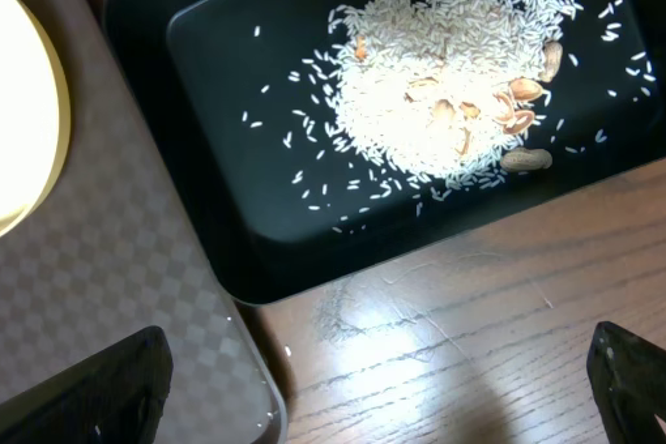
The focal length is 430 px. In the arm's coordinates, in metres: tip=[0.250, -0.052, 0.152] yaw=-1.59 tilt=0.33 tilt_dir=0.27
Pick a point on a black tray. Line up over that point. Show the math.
Black tray: pixel (277, 252)
Spot straight below the gripper: (397, 240)
Error right in the picture: about -0.077 m
Error up in the picture: about -0.013 m
Picture right, in the arm's axes = (cos(yaw), sin(yaw)) = (cos(-1.59), sin(-1.59)) = (-0.019, -1.000)
Picture up, in the arm's axes = (-sin(yaw), cos(yaw)) = (1.000, -0.019)
Move = error right * picture right + error up * picture up = -0.077 * (-0.019, -1.000) + (-0.013) * (1.000, -0.019) = (-0.012, 0.077) m
New position = tip + move = (0.250, -0.052) + (-0.012, 0.077) = (0.238, 0.025) m
Length of the move = sqrt((-0.012)^2 + 0.077^2) = 0.078 m
Already lined up (within 0.02 m)? 0.078 >= 0.02, so no
